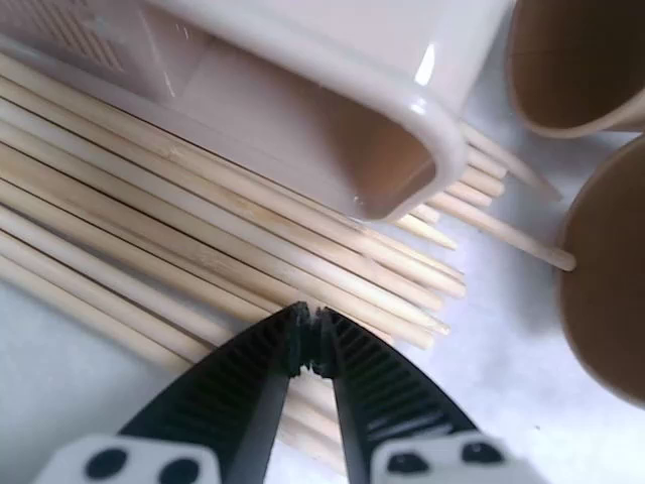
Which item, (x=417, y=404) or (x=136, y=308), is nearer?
(x=417, y=404)

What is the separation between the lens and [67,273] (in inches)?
5.81

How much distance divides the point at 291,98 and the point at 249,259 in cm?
6.0

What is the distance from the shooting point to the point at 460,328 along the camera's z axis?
6.36 inches

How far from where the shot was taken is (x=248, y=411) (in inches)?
3.53

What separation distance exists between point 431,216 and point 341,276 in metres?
0.04

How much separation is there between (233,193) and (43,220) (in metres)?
0.06

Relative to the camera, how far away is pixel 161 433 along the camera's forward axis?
3.27 inches

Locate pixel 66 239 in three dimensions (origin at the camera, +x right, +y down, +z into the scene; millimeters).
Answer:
(-83, 2, 153)

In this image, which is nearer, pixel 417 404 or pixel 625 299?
pixel 417 404

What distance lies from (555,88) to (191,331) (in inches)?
6.06

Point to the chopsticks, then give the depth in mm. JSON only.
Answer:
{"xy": [203, 243], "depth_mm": 155}

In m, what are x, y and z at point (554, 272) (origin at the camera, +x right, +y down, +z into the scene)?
(0.087, 0.014, 0.168)

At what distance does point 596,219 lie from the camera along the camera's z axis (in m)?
0.16

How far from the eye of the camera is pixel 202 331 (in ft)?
0.49

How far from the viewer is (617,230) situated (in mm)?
161

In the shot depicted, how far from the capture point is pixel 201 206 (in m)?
0.15
